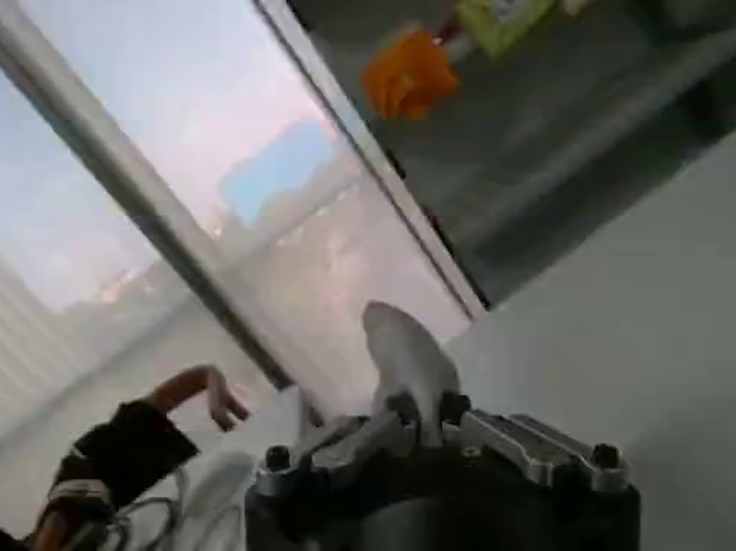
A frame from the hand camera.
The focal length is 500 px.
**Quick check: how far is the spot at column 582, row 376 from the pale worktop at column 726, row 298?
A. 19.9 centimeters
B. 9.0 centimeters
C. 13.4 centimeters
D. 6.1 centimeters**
C.

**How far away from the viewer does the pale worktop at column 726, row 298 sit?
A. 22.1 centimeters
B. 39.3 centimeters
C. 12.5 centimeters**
B.

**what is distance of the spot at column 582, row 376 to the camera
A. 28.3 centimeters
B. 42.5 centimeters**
B.

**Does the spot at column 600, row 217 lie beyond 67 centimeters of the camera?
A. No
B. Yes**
B.

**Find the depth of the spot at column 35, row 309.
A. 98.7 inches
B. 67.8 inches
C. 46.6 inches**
B.

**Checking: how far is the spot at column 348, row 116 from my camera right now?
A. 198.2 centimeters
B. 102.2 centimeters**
B.

